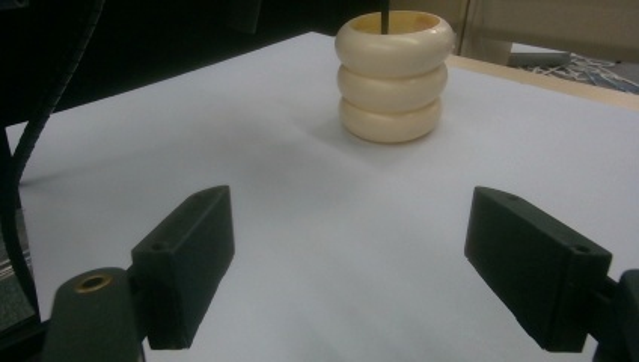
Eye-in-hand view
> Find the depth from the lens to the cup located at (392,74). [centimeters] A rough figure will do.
27
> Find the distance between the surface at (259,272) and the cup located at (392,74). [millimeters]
185
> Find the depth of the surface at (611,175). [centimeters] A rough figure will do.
26
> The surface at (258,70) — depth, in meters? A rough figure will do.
0.49
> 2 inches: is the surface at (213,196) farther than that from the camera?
Yep
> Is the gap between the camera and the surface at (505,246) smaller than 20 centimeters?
Yep
